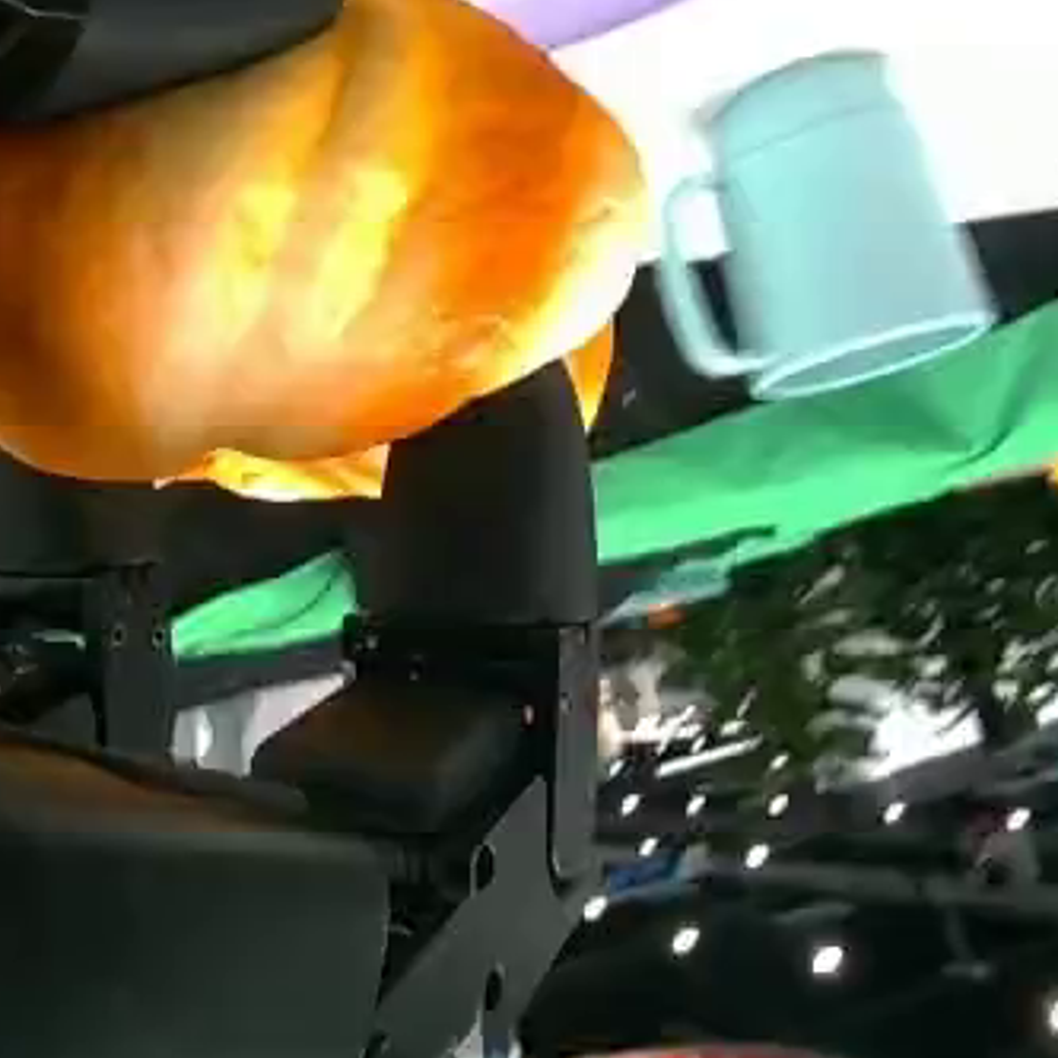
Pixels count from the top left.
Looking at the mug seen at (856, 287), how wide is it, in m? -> 0.096
